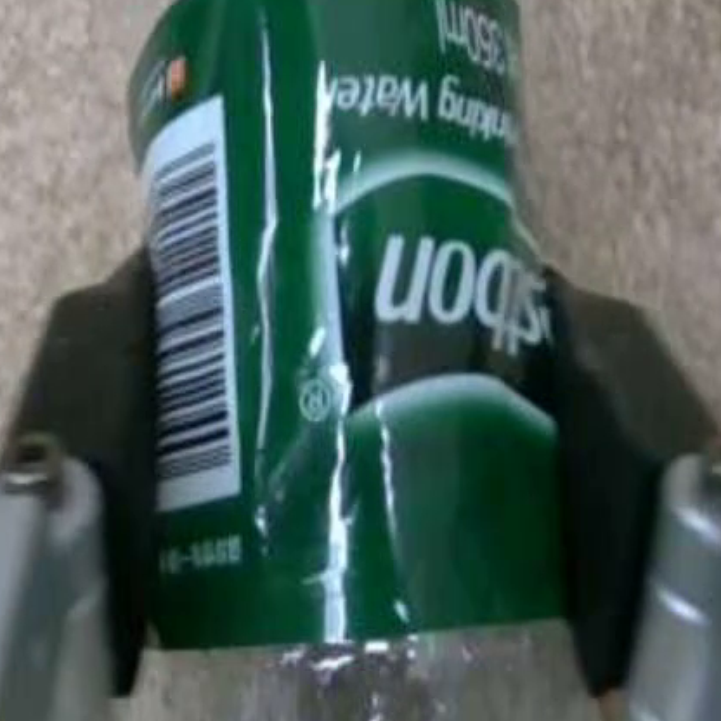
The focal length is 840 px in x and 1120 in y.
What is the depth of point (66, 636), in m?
0.08
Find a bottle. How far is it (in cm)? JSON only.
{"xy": [344, 68], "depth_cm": 9.8}
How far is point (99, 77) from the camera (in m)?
0.16
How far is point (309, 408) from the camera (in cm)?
9.3
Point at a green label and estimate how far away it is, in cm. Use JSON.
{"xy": [356, 376], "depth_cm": 9.3}
